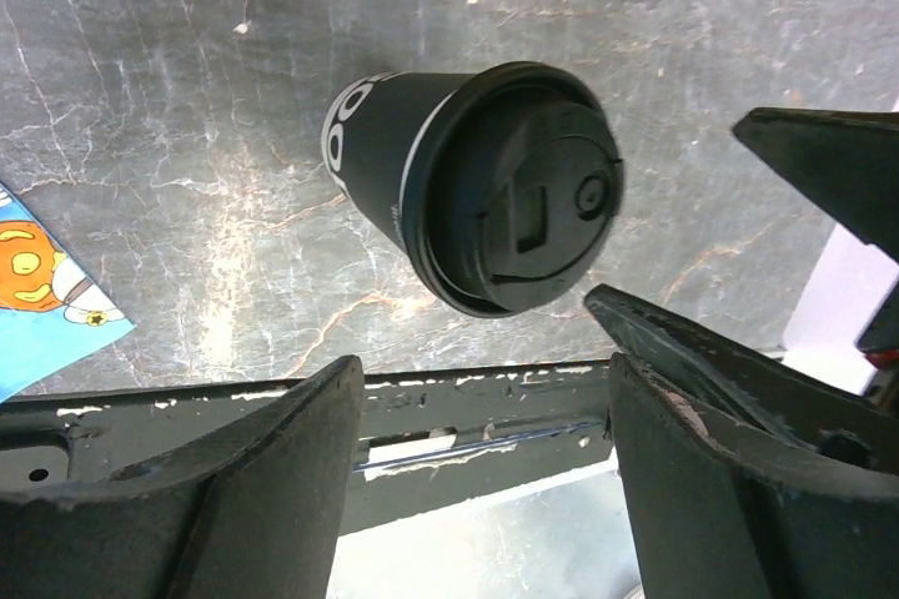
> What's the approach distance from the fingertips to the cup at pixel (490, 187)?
4.4 centimeters
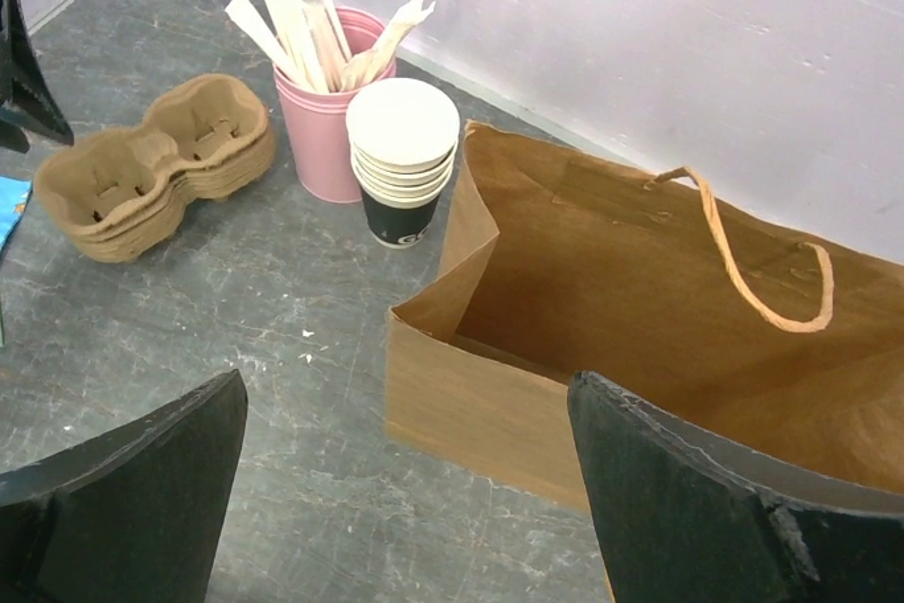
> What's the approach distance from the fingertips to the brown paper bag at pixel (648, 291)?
15.8 centimeters
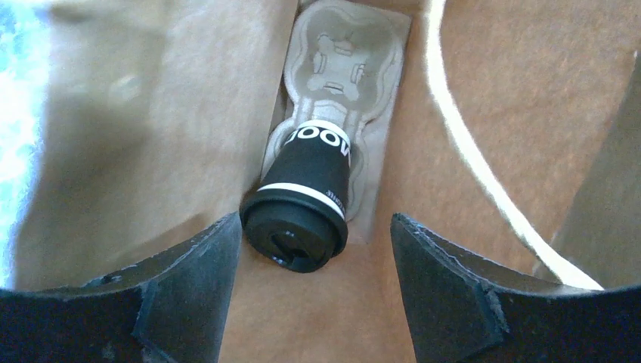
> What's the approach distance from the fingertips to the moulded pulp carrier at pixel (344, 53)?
21.1 centimeters
